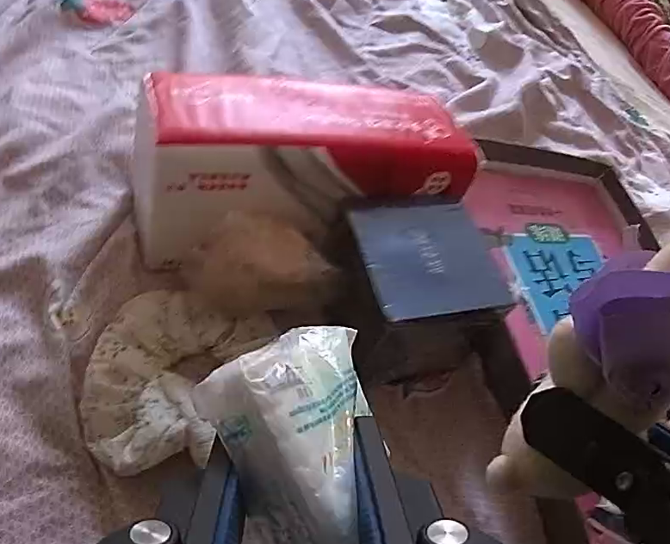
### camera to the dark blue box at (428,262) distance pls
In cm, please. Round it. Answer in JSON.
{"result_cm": 26}

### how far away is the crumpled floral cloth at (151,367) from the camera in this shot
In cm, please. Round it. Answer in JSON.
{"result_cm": 22}

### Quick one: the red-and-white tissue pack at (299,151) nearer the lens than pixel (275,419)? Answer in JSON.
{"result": false}

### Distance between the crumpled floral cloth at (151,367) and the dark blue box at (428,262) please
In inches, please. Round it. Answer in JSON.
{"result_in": 5}

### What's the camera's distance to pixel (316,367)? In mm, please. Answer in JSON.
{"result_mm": 110}

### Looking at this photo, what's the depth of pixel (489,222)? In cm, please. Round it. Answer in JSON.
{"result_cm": 37}

